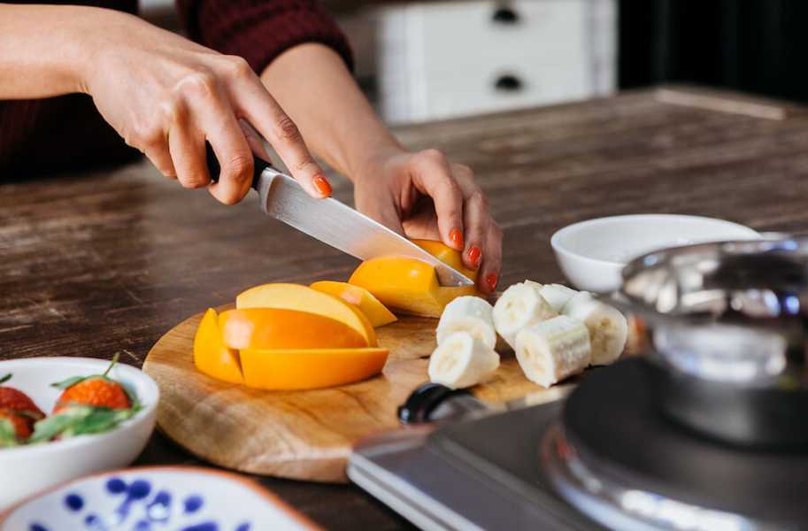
Question: Guess how far the peeled banana chunk at (x=462, y=361) is from the lens. Report lengths in inches. Format: JSON
Answer: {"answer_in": 35.0}

Question: dist the banana slice at (x=553, y=350) to the kitchen knife at (x=334, y=221) (inches)? Format: JSON
Answer: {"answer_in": 8.7}

Question: When you look at this picture and think about how far things are from the camera, which would you say is nearer, the spot at pixel (x=365, y=354) or the kitchen knife at (x=334, y=221)? Format: JSON
Answer: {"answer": "spot at pixel (x=365, y=354)"}

Question: Distance of the strawberry at (x=87, y=407) from the lens (inches)? Format: JSON
Answer: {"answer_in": 31.0}

Question: Does the camera see the small white dish at (x=632, y=241) from a shorter distance than the spot at pixel (x=683, y=381)? Format: JSON
Answer: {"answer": false}

